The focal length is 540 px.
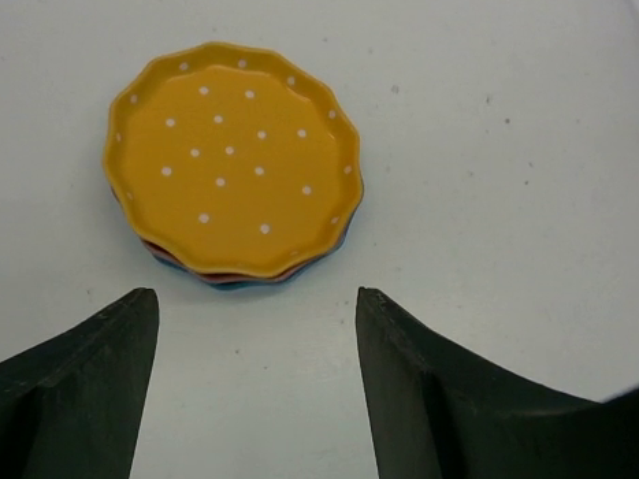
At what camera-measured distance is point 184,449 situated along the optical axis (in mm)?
370

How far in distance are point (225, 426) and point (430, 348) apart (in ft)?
1.034

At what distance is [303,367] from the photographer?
40.2 cm

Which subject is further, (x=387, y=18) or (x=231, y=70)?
(x=387, y=18)

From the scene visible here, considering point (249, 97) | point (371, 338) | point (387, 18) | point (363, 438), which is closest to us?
point (371, 338)

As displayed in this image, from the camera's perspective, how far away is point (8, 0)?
468mm

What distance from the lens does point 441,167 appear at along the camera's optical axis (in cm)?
47.9

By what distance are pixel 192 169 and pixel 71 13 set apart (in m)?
0.224

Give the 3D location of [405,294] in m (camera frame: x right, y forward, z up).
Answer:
(0.068, 0.434, -0.044)

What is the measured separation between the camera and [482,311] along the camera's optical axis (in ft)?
1.444

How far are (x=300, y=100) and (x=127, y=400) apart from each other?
0.350 metres

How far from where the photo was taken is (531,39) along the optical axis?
543 mm

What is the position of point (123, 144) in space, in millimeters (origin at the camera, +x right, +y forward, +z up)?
(-143, 379, 69)

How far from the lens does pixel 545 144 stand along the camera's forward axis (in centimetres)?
50.4

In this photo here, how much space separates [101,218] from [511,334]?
33.9 cm

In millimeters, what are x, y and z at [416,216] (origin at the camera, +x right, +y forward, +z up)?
(81, 459, 19)

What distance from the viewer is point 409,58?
20.20 inches

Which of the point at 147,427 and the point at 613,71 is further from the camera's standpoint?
the point at 613,71

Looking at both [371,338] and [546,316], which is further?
[546,316]

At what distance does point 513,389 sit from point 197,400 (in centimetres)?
33.8

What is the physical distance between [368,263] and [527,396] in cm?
36.3

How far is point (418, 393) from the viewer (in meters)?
0.087

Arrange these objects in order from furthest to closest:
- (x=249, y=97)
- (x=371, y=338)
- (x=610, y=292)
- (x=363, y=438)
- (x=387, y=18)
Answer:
(x=387, y=18), (x=610, y=292), (x=249, y=97), (x=363, y=438), (x=371, y=338)
